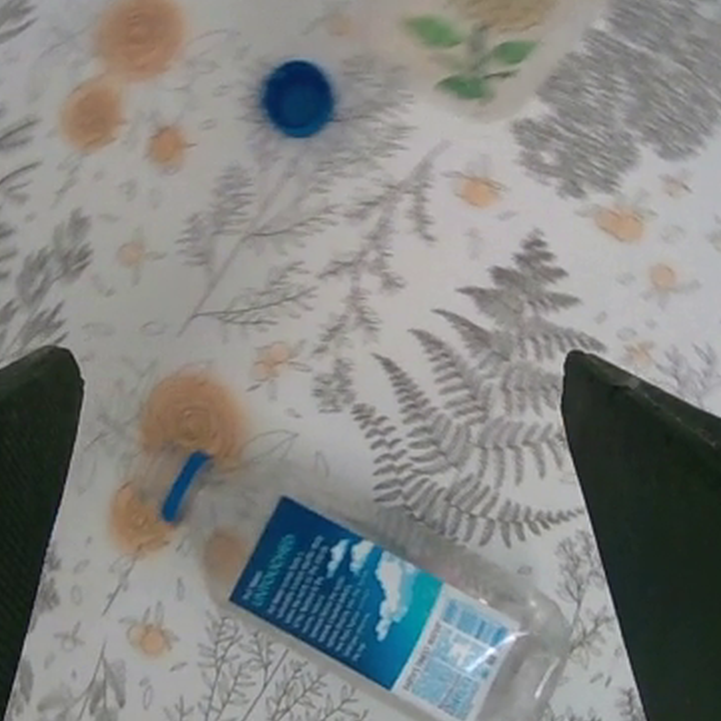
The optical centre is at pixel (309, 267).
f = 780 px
[request] Where does the slim bottle lie, in inches, relative to the point between the gripper's closed fingertips? Use camera axes x right, y up, z backward.
[reply] (0.7, -3.7, -4.3)
